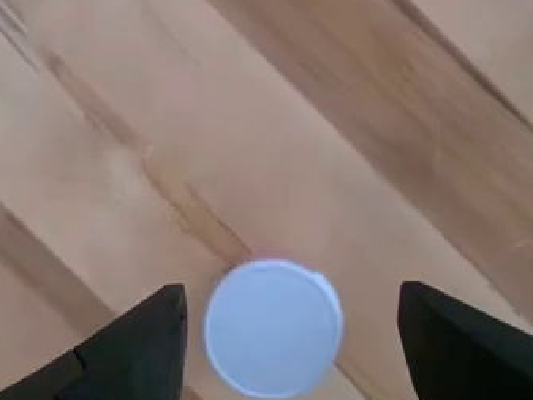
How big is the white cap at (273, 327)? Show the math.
Physical span ≈ 2.6 cm
Edge pixels: (273, 260), (273, 399)
Span in the image = 399 - 260 = 139 px
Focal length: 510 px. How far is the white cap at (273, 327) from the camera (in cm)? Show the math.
Depth = focal length · physical span / span in the image = 510 · 2.6 / 139 = 9.5 cm
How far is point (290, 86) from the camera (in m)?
0.158
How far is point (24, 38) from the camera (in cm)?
15.6
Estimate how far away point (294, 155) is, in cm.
15.8
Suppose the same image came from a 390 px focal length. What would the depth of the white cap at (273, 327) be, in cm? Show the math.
Depth = focal length · physical span / span in the image = 390 · 2.6 / 139 = 7.3 cm
